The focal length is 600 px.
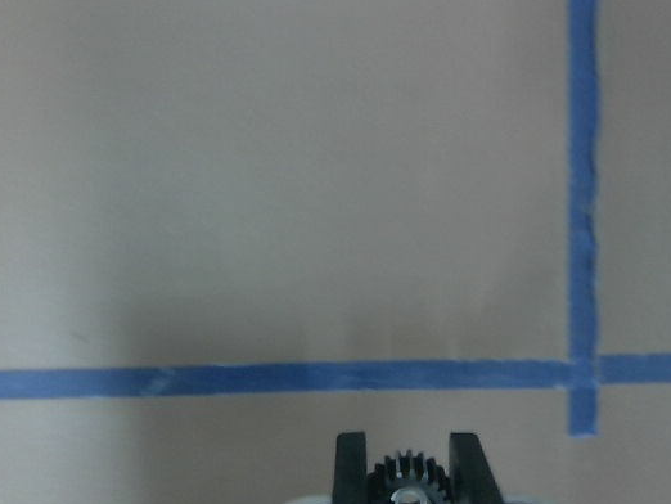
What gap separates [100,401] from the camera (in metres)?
0.202

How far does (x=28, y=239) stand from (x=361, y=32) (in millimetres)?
124

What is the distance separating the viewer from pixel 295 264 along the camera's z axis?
19.2 cm

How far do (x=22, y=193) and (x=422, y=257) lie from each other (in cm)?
12.9

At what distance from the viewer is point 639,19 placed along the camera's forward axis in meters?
0.177

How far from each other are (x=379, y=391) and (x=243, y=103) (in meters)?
0.102

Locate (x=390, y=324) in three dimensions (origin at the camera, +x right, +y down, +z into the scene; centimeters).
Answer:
(1.8, 2.4, 19.3)

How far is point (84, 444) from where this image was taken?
204 millimetres

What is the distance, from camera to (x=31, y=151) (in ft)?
0.630

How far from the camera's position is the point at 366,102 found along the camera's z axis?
0.185 m

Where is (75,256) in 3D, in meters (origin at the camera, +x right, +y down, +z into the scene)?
(-0.084, 0.001, 0.196)

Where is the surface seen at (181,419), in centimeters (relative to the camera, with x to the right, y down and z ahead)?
(-5.1, 5.6, 20.1)

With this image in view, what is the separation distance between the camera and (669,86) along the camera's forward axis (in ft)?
0.587

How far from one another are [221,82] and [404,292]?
0.285ft

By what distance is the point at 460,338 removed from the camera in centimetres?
19.3

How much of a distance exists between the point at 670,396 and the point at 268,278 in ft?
0.452

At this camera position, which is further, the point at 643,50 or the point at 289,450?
the point at 289,450

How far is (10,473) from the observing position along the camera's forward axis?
20.7 centimetres

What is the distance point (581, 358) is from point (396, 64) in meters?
0.111
